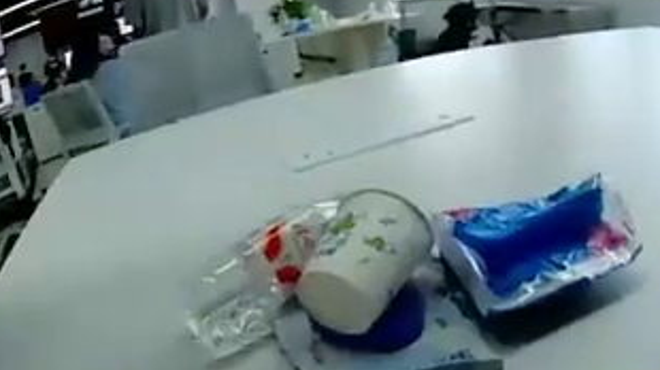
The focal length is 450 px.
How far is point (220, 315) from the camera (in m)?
0.328
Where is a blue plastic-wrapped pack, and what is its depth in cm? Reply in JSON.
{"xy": [516, 254], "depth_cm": 28.5}
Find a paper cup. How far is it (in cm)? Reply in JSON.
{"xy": [377, 237], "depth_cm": 27.4}
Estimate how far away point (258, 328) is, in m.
0.313
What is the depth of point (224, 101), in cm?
133.9
